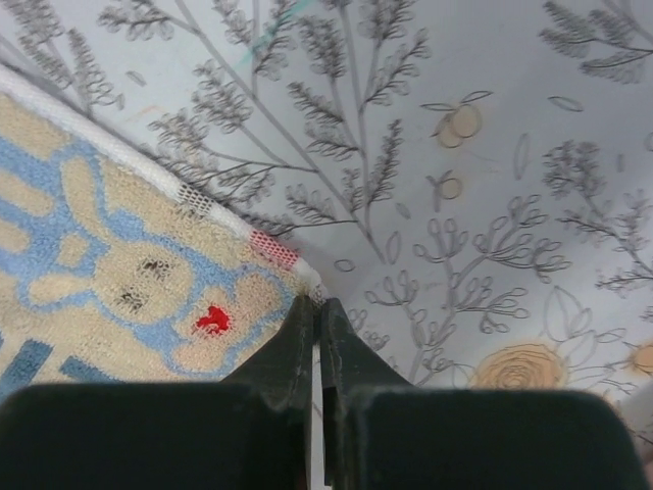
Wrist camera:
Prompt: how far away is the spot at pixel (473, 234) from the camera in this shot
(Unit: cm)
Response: The depth is 14.5 centimeters.

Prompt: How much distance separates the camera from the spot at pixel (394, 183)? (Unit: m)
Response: 0.136 meters from the camera.

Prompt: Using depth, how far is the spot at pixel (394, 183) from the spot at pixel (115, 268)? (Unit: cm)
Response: About 9.2 centimeters, straight-line.

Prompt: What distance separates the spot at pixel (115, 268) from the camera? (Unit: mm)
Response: Roughly 140 millimeters from the viewpoint.

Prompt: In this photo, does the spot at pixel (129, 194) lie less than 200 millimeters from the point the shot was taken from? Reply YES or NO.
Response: YES

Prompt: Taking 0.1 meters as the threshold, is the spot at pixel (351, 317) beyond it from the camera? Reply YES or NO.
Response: YES

